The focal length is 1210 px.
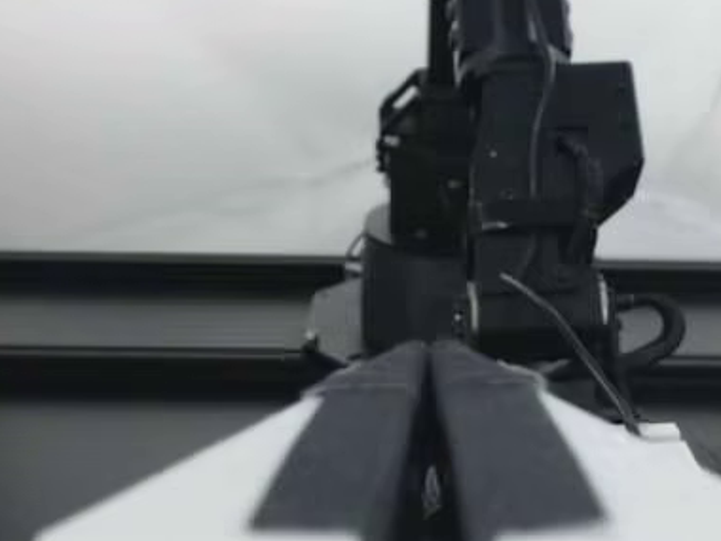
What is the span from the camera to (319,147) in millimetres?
988

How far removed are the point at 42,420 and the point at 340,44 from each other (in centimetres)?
38.2

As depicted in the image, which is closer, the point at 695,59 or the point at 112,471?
the point at 112,471

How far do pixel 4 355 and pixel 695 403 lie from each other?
44.2 centimetres

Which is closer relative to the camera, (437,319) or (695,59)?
(437,319)

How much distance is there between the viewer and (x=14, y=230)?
0.999 metres

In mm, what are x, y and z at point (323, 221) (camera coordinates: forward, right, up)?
(1013, -30, 41)

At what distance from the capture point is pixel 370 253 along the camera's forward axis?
74.1cm

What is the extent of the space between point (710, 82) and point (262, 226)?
0.379 metres

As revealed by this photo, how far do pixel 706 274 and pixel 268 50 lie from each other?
0.380m

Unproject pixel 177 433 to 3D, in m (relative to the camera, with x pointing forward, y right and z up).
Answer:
(0.724, -0.108, -0.097)

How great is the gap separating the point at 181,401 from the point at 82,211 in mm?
294

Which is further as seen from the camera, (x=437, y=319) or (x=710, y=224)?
(x=710, y=224)

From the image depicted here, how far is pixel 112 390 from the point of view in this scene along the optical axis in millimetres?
780

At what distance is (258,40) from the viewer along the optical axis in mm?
952

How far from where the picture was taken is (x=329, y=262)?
0.942m

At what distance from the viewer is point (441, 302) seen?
0.715 meters

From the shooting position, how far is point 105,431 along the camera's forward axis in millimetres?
731

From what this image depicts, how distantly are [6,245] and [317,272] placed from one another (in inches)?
10.30

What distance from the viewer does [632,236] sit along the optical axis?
98.2cm

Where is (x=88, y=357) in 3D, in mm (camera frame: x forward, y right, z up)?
(795, -176, -57)
